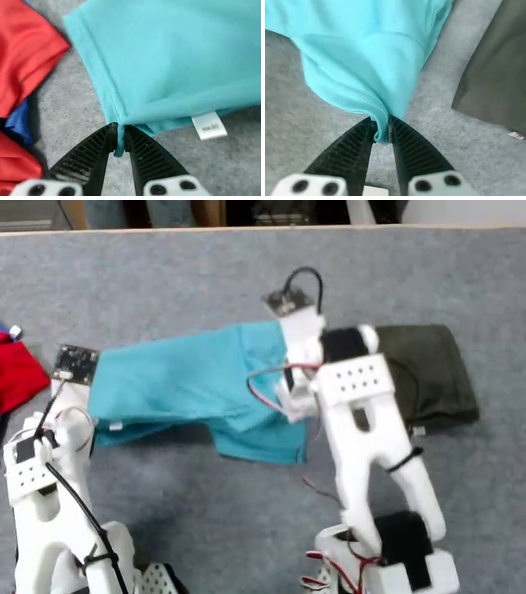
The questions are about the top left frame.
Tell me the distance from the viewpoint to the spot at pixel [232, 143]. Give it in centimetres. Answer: roughly 14.6 centimetres
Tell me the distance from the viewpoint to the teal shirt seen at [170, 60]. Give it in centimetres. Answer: roughly 14.4 centimetres
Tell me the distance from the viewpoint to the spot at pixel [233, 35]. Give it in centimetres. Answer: roughly 13.1 centimetres
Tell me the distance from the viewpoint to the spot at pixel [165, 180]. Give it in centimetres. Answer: roughly 7.7 centimetres
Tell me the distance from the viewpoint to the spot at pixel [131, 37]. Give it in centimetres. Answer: roughly 15.5 centimetres
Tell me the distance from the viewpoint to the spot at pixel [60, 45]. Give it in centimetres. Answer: roughly 17.5 centimetres
